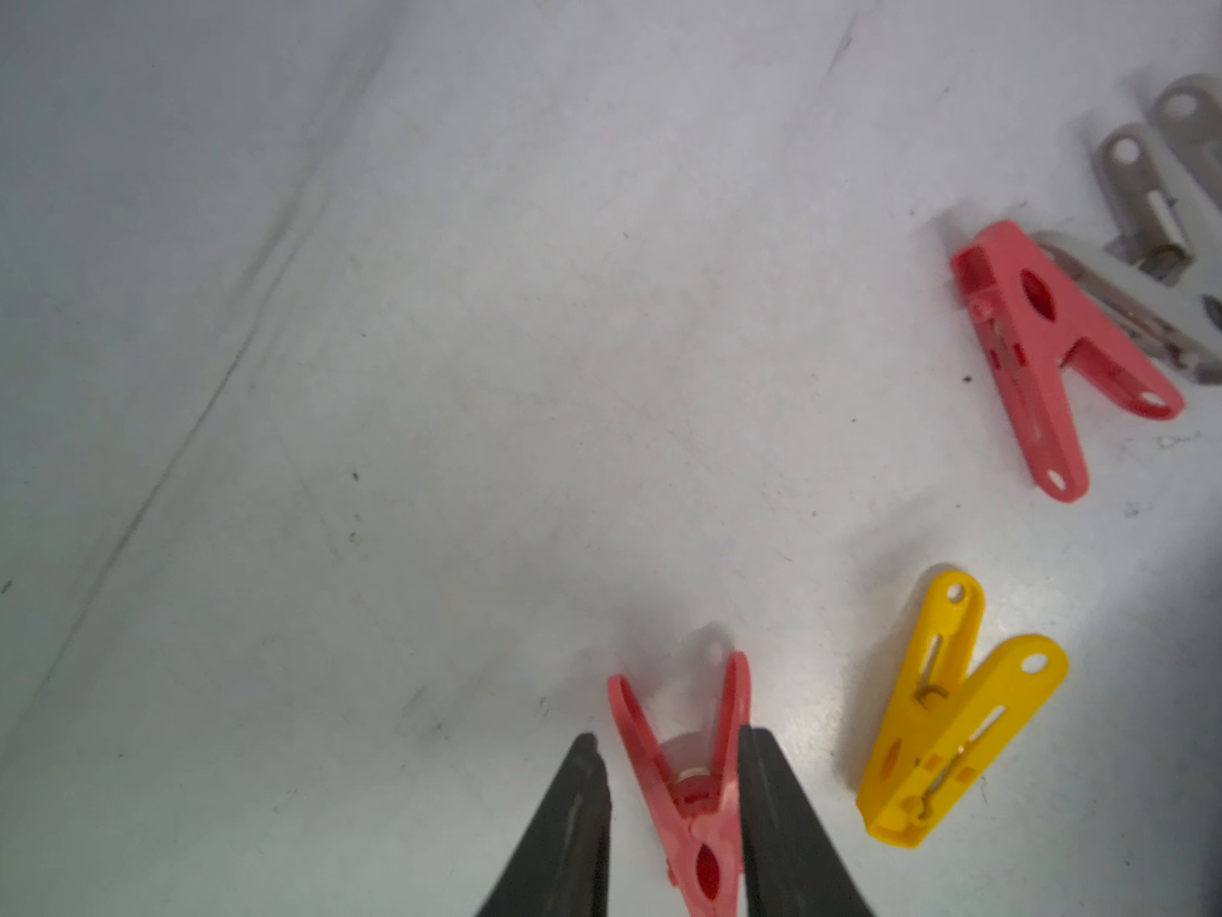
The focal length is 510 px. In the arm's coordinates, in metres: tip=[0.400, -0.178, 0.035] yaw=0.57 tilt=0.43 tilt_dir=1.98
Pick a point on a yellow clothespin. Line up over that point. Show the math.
Yellow clothespin: pixel (951, 724)
Spot straight below the gripper: (655, 699)
Offset right in the image ≈ 0.056 m
Offset up in the image ≈ 0.002 m
Image right, in the arm's axes = (cos(yaw), sin(yaw)) = (cos(0.57), sin(0.57)) = (0.842, 0.540)
Image up, in the arm's axes = (-sin(yaw), cos(yaw)) = (-0.540, 0.842)
Move = offset right × image right + offset up × image up = 0.056 × (0.842, 0.540) + 0.002 × (-0.540, 0.842) = (0.046, 0.032) m
Target = tip + move = (0.400, -0.178) + (0.046, 0.032) = (0.446, -0.146) m
Length of the move = √(0.046² + 0.032²) = 0.056 m
Already lined up (within 0.02 m)? 0.056 ≥ 0.02, so no
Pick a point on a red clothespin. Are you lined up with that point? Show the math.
Red clothespin: pixel (1042, 326)
Spot straight below the gripper: (655, 699)
Offset right in the image ≈ 0.076 m
Offset up in the image ≈ 0.075 m
Image right, in the arm's axes = (cos(yaw), sin(yaw)) = (cos(0.57), sin(0.57)) = (0.842, 0.540)
Image up, in the arm's axes = (-sin(yaw), cos(yaw)) = (-0.540, 0.842)
Move = offset right × image right + offset up × image up = 0.076 × (0.842, 0.540) + 0.075 × (-0.540, 0.842) = (0.023, 0.104) m
Target = tip + move = (0.400, -0.178) + (0.023, 0.104) = (0.423, -0.074) m
Length of the move = √(0.023² + 0.104²) = 0.107 m
Lined up (within 0.02 m)? 0.107 ≥ 0.02, so no
